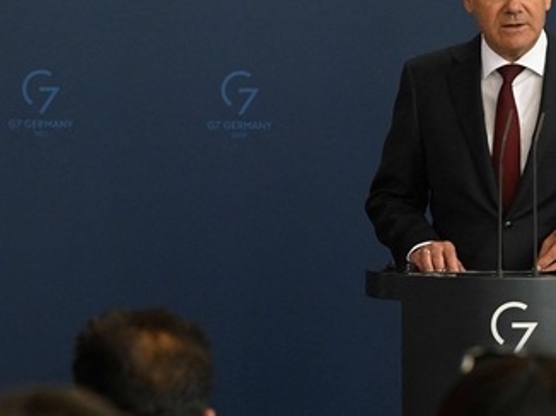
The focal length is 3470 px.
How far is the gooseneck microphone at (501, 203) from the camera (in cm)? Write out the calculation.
Edges: (507, 112), (498, 273)
Real span parallel to the image plane ≈ 35.8 cm
Apparent span = √((507 - 498)² + (273 - 112)²) = 161 px
Depth = focal length · real span / apparent span = 3470 · 35.8 / 161 = 771.6 cm
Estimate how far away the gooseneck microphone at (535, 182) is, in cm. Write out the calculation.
Edges: (539, 113), (536, 273)
Real span parallel to the image plane ≈ 34.4 cm
Apparent span = √((539 - 536)² + (273 - 113)²) = 160 px
Depth = focal length · real span / apparent span = 3470 · 34.4 / 160 = 746.0 cm
